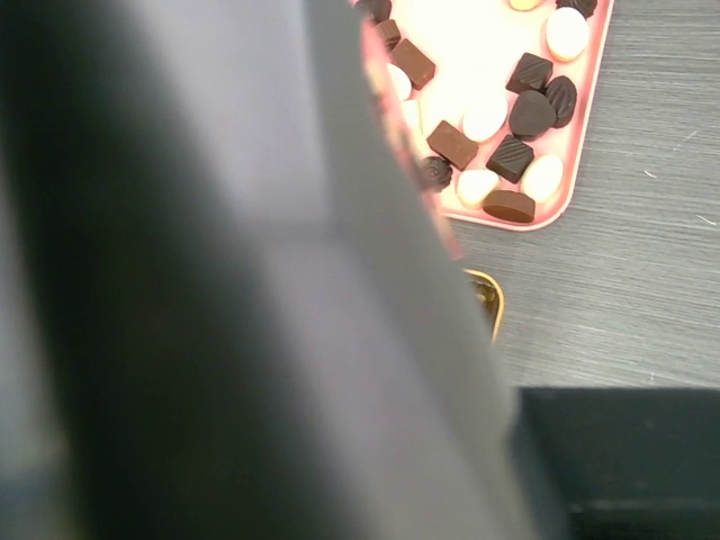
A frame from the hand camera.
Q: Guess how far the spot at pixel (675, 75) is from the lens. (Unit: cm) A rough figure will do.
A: 31 centimetres
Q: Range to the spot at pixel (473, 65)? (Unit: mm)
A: 344 millimetres
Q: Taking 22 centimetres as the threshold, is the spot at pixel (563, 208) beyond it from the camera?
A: yep
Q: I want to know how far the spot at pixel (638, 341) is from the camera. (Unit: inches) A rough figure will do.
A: 12 inches
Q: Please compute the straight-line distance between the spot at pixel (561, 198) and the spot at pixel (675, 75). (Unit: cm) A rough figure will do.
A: 12 centimetres
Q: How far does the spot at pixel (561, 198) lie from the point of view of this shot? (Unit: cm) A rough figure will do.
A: 31 centimetres
